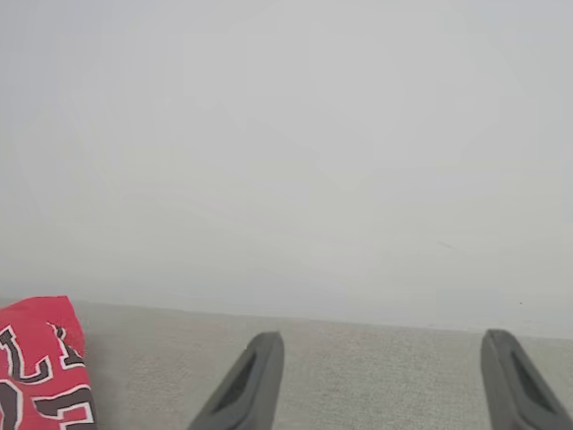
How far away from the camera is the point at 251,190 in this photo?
58.0 centimetres

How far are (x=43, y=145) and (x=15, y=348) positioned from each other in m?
0.37

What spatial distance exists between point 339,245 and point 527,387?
0.49 metres

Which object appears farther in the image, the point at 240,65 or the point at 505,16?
the point at 240,65

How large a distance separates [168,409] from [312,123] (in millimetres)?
321

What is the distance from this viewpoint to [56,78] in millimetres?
607

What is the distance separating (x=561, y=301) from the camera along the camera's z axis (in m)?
0.51

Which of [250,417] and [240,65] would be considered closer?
[250,417]

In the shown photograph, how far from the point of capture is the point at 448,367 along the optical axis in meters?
0.35

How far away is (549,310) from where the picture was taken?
1.687 feet

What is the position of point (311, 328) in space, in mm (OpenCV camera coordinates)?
(21, 98, 417)

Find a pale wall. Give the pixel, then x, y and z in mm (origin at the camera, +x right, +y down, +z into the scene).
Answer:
[333,104], at (50, -114, 522)

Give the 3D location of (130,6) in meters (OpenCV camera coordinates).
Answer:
(-0.155, -0.211, 0.554)

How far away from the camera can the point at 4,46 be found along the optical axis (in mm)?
615

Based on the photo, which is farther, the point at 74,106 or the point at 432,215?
the point at 74,106

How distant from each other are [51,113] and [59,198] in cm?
10.3

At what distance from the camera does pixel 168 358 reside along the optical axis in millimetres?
396

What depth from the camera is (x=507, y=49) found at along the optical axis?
1.491ft
